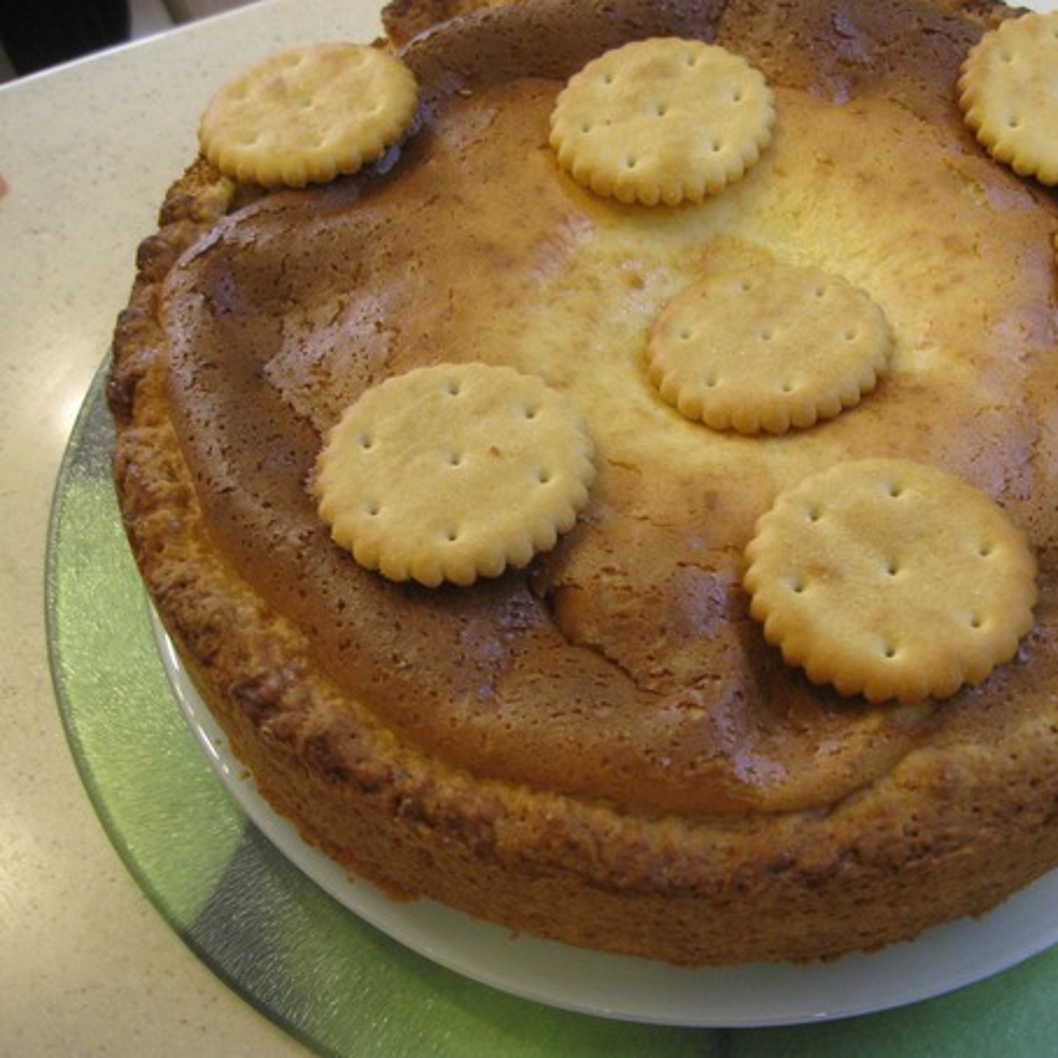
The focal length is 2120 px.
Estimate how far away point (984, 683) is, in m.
0.408
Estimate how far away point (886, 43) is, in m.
0.505
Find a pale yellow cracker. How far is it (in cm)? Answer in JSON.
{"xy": [891, 581], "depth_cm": 40.1}
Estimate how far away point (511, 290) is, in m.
0.461
